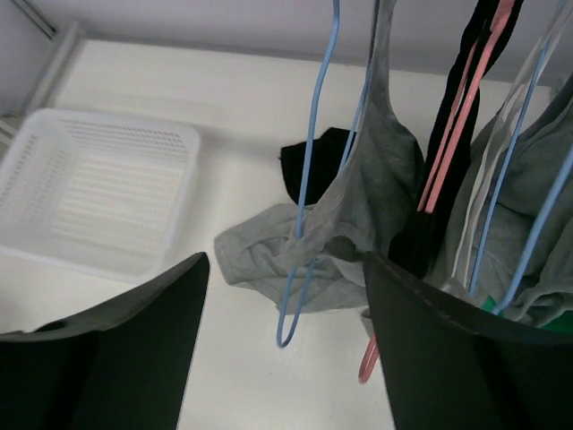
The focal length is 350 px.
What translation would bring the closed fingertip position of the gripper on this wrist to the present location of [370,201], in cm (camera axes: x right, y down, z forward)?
(10.1, -4.0, 27.1)

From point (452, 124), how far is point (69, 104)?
798 millimetres

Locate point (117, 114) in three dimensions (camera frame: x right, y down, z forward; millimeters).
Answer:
(-360, -223, 736)

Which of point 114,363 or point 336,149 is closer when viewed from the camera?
point 114,363

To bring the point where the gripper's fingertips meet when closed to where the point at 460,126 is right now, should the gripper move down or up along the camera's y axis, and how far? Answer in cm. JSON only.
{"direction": "up", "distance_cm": 9.7}

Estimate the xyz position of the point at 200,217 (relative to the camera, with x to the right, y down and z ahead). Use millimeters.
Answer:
(-159, -4, 633)

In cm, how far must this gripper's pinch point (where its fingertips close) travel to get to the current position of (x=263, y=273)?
43.5

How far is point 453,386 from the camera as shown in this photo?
2.78 inches

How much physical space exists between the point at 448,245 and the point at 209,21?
657 millimetres

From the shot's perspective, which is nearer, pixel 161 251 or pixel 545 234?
pixel 545 234

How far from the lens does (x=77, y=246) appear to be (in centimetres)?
64.7

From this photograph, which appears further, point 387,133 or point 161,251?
point 161,251

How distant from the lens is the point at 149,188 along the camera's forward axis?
660mm

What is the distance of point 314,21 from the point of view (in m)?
0.65

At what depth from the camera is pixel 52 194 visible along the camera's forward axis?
67.1cm

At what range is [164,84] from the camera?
0.74 metres

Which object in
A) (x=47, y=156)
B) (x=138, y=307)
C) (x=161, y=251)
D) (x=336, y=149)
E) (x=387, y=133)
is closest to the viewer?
(x=138, y=307)

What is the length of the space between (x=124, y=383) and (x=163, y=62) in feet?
2.69

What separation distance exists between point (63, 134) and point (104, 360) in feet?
2.42

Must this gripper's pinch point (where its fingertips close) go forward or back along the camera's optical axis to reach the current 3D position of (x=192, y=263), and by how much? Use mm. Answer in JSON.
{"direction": "back", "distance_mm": 21}

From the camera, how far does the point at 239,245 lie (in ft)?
1.99

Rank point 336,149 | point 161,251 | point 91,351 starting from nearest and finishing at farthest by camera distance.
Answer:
1. point 91,351
2. point 161,251
3. point 336,149

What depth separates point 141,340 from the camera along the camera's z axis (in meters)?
0.09

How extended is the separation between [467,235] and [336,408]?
1.102 feet

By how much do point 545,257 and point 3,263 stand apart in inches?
34.36

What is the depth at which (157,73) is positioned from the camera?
75.4 cm

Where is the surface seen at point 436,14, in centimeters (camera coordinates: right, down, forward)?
(24.9, -34.2, 57.8)
